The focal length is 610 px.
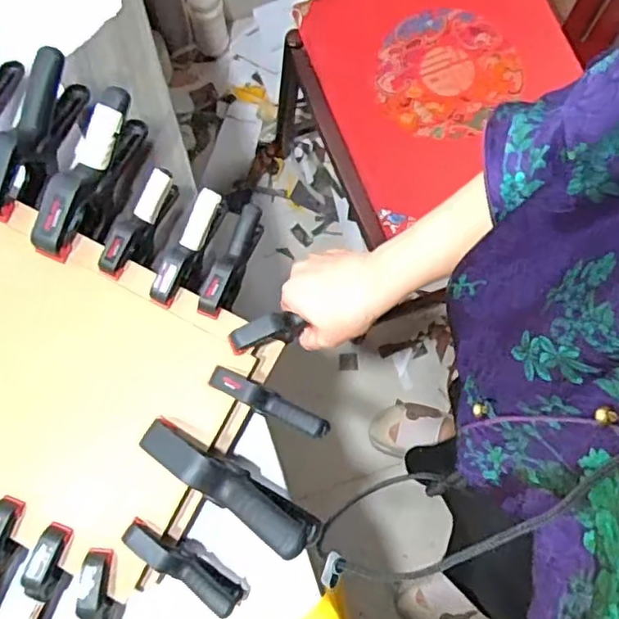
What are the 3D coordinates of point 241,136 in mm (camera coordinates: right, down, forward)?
(-170, -437, 1547)

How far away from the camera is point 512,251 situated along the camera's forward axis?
0.37 meters

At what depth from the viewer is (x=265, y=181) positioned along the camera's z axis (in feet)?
4.97

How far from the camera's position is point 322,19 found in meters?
1.06

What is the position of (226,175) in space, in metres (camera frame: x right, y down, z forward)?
(-0.202, -0.325, 1.489)

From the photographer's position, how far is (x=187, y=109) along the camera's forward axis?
5.225 ft

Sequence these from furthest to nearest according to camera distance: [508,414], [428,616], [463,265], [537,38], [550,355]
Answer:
[428,616] → [537,38] → [463,265] → [508,414] → [550,355]

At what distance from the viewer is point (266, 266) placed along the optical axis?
1.49 metres

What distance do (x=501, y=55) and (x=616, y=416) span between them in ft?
3.00

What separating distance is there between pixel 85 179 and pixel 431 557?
1.06 metres

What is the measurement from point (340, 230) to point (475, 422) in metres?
1.14

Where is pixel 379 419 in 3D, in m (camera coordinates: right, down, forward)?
(0.154, 0.243, 1.351)

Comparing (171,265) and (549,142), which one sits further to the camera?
(171,265)

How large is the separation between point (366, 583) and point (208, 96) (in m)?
1.24

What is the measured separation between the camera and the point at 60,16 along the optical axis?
75.5 cm

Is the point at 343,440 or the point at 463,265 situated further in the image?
the point at 343,440

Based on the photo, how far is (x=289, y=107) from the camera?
5.067 ft

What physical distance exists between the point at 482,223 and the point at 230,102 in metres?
1.30

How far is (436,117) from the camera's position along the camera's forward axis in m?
1.01

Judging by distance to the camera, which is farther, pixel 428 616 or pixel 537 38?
pixel 428 616

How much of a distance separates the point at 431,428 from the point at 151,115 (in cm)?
87.3

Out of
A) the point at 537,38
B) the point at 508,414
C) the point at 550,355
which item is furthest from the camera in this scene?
the point at 537,38

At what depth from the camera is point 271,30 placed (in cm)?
167.9
